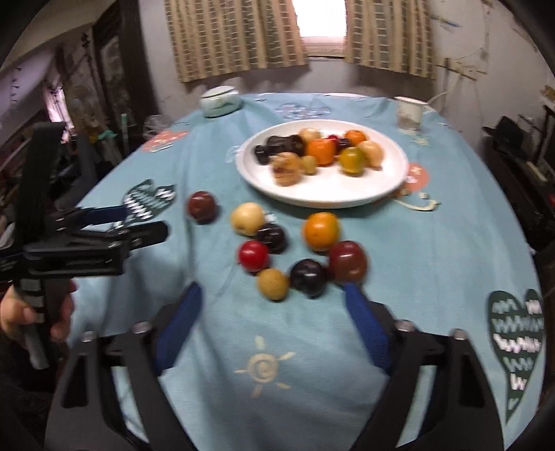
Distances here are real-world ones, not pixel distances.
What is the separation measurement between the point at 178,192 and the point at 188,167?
78mm

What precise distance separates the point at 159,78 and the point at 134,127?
0.457 meters

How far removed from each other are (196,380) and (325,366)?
106 millimetres

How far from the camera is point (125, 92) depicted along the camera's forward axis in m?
1.123

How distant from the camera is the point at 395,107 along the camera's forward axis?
502mm

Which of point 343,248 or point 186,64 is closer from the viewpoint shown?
point 343,248

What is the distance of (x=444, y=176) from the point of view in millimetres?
264

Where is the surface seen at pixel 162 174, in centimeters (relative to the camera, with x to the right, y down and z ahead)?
(-22.9, -10.8, 38.3)

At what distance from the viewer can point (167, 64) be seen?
110.0 cm

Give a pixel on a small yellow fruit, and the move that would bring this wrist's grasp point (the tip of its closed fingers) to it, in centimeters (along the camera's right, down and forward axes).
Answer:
[273, 279], offset (-0.2, 0.7, 4.5)

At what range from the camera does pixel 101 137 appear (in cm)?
126.8

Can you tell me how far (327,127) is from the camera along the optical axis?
37.7 centimetres

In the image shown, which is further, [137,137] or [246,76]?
[137,137]

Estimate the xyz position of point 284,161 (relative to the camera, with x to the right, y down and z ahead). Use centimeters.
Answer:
(1.3, -8.4, 26.3)

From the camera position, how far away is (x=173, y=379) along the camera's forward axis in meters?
0.132

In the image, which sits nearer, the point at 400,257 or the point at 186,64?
the point at 400,257

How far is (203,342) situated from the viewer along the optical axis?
0.523ft

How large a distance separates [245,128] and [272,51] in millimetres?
772
